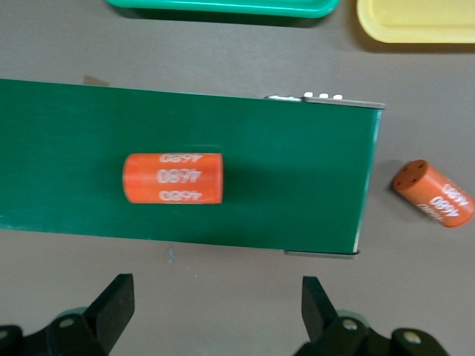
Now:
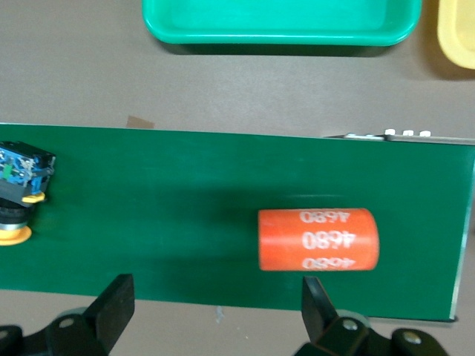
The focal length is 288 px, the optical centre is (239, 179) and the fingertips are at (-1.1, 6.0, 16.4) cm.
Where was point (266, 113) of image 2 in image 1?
[210, 76]
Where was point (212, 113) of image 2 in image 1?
[162, 75]
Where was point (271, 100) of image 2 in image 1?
[215, 64]
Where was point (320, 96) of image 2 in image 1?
[260, 63]
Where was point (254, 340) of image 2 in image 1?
[204, 278]
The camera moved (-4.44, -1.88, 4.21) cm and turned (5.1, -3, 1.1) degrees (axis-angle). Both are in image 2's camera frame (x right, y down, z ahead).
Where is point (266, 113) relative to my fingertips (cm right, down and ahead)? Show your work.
Same point in image 1: (210, 76)
Lens distortion: small
With the camera's turn undone = (210, 76) rotated by (-5.1, 3, -1.1) degrees = (224, 105)
Parallax in x = 224 − 266 = -42 px
Pixels from centre = 224 − 239 = -15 px
Depth = (focal length × move right − pixels from centre × move ahead) / parallax = (288 × (-4.44) − (-15) × 4.21) / (-42) = (-1278.72 − (-63.15)) / (-42) = -1215.57 / (-42) = 28.9 cm
Right of the camera = (x − centre x) × depth / focal length = (266 − 239) × 28.9 / 288 = 2.7 cm
Down from the camera = (y − centre y) × depth / focal length = (113 − 179) × 28.9 / 288 = -6.6 cm
Offset = (right, down, depth) − fingertips = (2.7, -6.6, 28.9) − (-1.1, 6.0, 16.4) = (3.8, -12.6, 12.5) cm
Between the fingers? no
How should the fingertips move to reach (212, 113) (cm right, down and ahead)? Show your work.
Same point in image 1: (162, 75)
Lens distortion: small
With the camera's turn undone = (162, 75) rotated by (-5.1, 3, -1.1) degrees = (178, 106)
Parallax in x = 178 − 212 = -34 px
Pixels from centre = 178 − 239 = -61 px
Depth = (focal length × move right − pixels from centre × move ahead) / parallax = (288 × (-4.44) − (-61) × 4.21) / (-34) = (-1278.72 − (-256.81)) / (-34) = -1021.91 / (-34) = 30.1 cm
Right of the camera = (x − centre x) × depth / focal length = (212 − 239) × 30.1 / 288 = -2.8 cm
Down from the camera = (y − centre y) × depth / focal length = (113 − 179) × 30.1 / 288 = -6.9 cm
Offset = (right, down, depth) − fingertips = (-2.8, -6.9, 30.1) − (-1.1, 6.0, 16.4) = (-1.7, -12.9, 13.7) cm
Between the fingers? no
